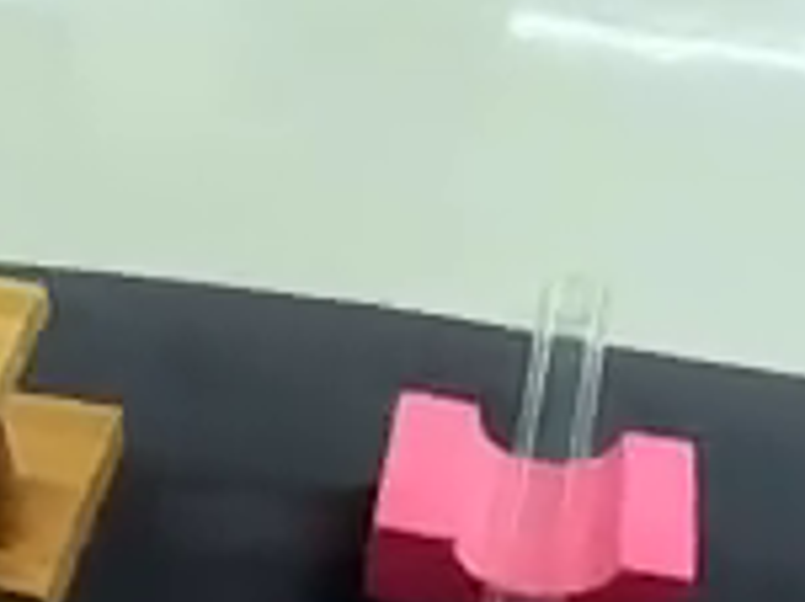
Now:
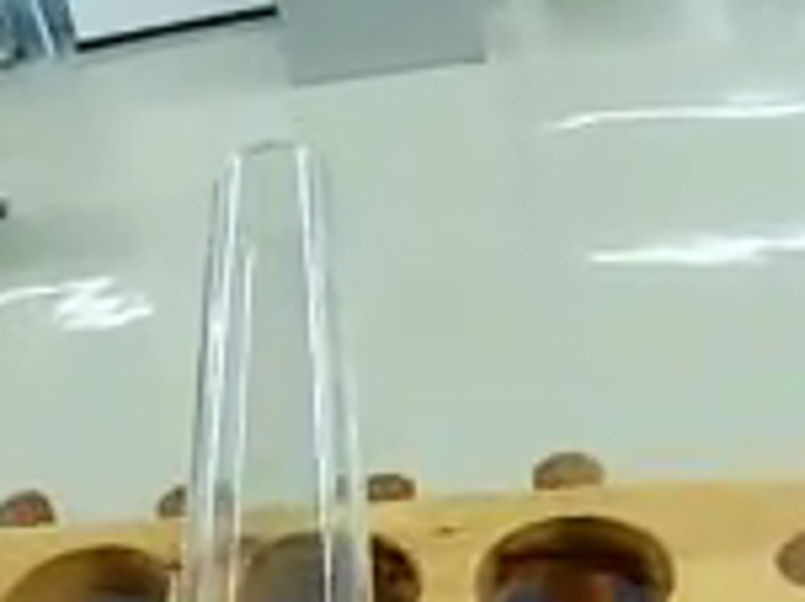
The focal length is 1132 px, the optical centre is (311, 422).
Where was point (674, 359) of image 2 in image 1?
[523, 137]
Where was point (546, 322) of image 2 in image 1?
[414, 74]
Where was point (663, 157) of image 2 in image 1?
out of view
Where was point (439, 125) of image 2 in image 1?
out of view
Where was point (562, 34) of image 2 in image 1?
out of view
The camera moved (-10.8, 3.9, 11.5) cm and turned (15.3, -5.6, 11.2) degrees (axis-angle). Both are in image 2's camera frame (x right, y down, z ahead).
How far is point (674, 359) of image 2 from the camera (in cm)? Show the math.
Match in image 1: (523, 137)
Lens distortion: too large to triangulate
Depth by eye ≈ 187.7 cm
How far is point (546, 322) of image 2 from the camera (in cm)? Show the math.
Match in image 1: (414, 74)
Lens distortion: too large to triangulate
Depth by eye ≈ 206.4 cm
